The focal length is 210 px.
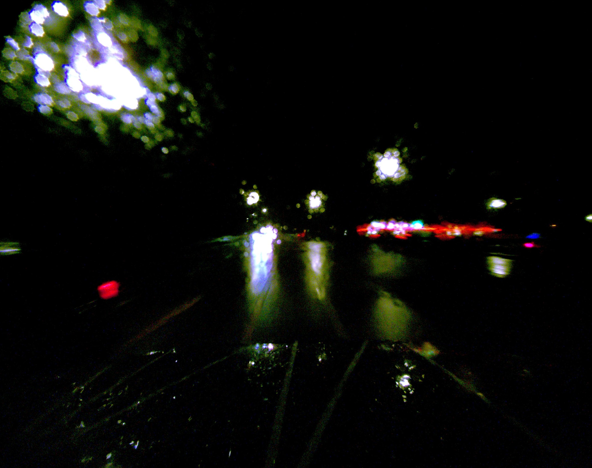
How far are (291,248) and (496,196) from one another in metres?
16.7

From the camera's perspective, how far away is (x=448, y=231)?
158 ft

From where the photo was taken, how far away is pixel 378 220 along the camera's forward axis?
30.4m

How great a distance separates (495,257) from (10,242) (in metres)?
31.8

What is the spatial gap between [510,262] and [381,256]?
6489 mm

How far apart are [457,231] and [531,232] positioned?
17.8m

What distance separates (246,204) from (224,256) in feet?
119

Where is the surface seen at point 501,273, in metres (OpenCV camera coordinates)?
(8.25, 1.57, 8.36)

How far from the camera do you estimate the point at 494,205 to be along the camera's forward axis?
51.3 feet

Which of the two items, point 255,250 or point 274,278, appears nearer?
point 274,278

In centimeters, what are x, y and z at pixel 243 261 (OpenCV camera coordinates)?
(-333, 172, 1294)

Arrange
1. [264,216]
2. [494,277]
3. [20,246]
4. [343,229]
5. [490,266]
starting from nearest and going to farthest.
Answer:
[494,277] < [490,266] < [20,246] < [343,229] < [264,216]

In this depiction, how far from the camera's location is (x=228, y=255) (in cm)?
1652

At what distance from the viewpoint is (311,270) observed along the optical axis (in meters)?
9.32

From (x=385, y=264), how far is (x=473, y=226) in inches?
428

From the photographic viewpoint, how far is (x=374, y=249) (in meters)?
20.2

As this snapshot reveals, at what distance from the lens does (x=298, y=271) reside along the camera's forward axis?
917 cm

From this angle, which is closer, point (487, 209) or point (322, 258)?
point (322, 258)

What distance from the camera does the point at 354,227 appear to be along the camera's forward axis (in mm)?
37645

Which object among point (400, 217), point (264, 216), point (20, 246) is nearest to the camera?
point (20, 246)

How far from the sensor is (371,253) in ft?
55.4

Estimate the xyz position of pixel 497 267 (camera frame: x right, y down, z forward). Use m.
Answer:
(9.42, 1.57, 9.75)

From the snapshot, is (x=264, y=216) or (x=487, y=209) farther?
(x=264, y=216)
